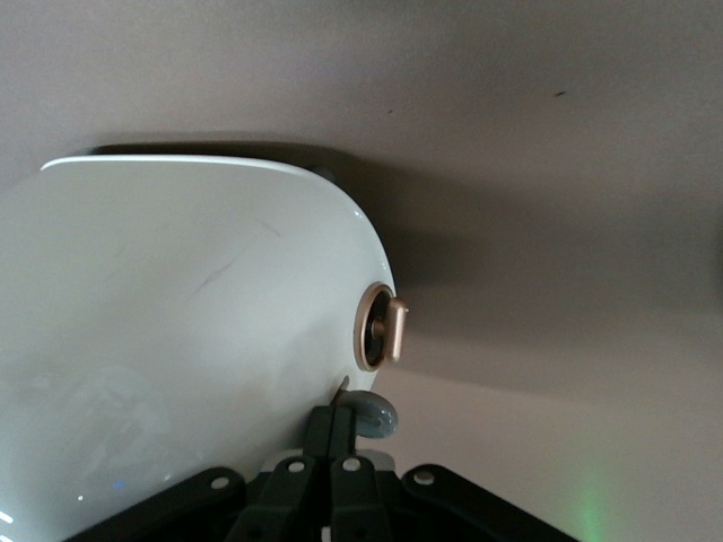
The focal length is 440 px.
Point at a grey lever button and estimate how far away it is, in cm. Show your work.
Location: (373, 416)
Opposite edges: (354, 390), (387, 438)
Size in the image = √((387 − 354)² + (438 − 390)²) = 58 px
Actual size ≈ 2.1 cm
Depth = focal length × actual size / size in the image = 440 × 2.1 / 58 = 15.9 cm
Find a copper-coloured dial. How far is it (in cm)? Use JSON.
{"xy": [380, 328], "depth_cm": 19.1}
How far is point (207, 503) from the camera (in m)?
0.095
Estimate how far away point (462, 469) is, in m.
0.354
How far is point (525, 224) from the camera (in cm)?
18.0
